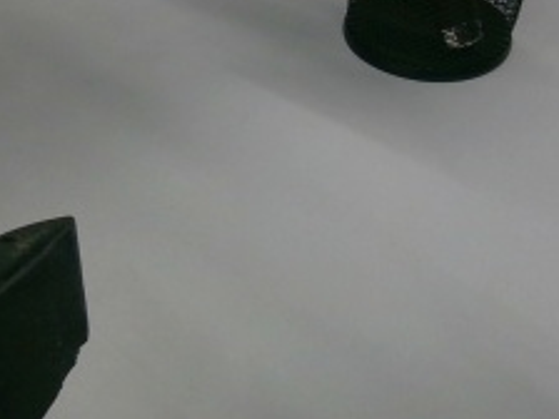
what depth is pixel <555, 255> at
Roughly is fine. Say it as you would aloud.
Answer:
Eighteen centimetres
what depth is pixel <190, 190> at
Roughly is fine. Say it as you would aloud.
Answer:
Twenty-one centimetres
what depth is pixel <43, 68> at
Roughly is fine. Say it as you would aloud.
Answer:
Twenty-six centimetres
what depth is pixel <218, 365> at
Roughly is fine. Say it as you would aloud.
Answer:
Sixteen centimetres
what depth is pixel <131, 71> at
Roughly is fine. Say it as you would aloud.
Answer:
Twenty-six centimetres
what depth is pixel <300, 310> at
Roughly is fine. Say it as you would aloud.
Answer:
Seventeen centimetres
Give the depth of pixel <338, 153> relative to the camera. Roughly is fine. Say it as you would aloud.
Answer:
Twenty-two centimetres
